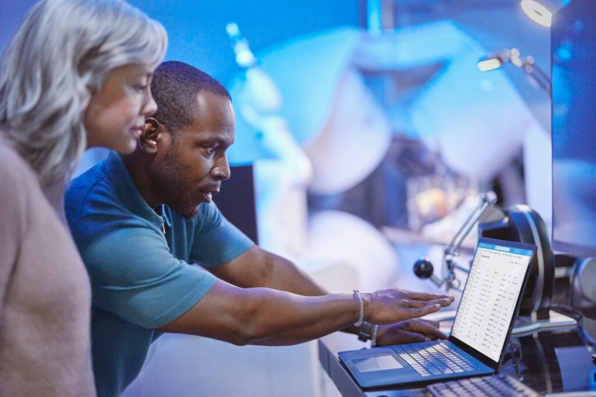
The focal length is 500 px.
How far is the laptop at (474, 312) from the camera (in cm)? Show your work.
Opposite edges: (359, 387), (535, 246)
Real size ≈ 42.1 cm
Size in the image = √((535 - 359)² + (387 - 246)²) = 226 px
Distance from the camera = focal length × real size / size in the image = 500 × 42.1 / 226 = 93.1 cm
